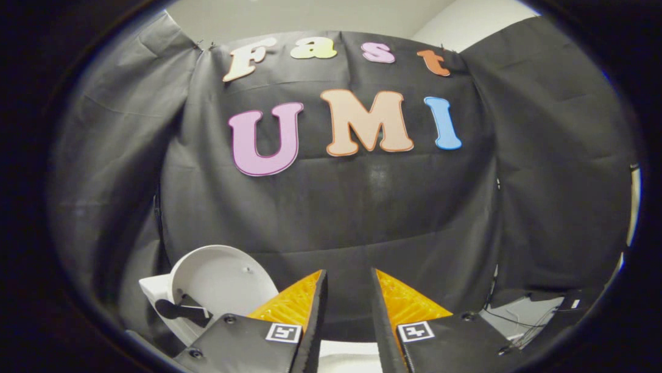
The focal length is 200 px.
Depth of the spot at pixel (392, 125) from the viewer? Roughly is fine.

approximately 70 centimetres

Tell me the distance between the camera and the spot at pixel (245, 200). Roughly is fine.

approximately 65 centimetres

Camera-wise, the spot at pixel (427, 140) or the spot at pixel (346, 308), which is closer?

the spot at pixel (346, 308)

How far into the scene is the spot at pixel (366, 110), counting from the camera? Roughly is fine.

approximately 70 centimetres

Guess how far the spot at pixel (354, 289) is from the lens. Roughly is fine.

approximately 63 centimetres

